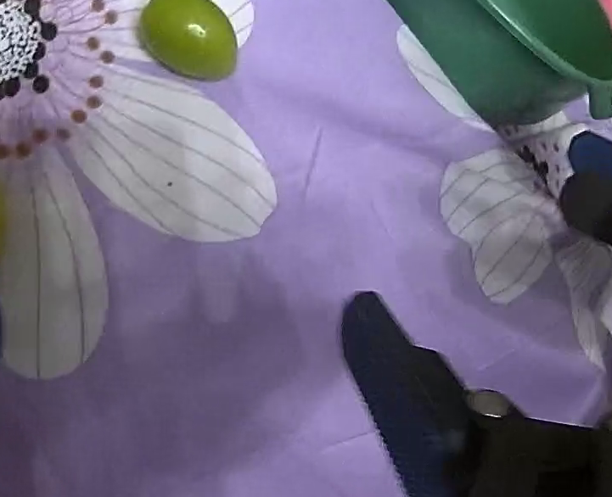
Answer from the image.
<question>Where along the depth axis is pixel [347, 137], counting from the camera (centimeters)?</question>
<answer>22.9</answer>
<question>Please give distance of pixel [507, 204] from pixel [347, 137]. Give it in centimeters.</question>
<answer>8.0</answer>
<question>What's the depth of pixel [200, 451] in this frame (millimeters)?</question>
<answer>151</answer>
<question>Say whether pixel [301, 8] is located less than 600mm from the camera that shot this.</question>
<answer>yes</answer>
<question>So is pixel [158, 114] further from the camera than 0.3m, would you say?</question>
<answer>no</answer>
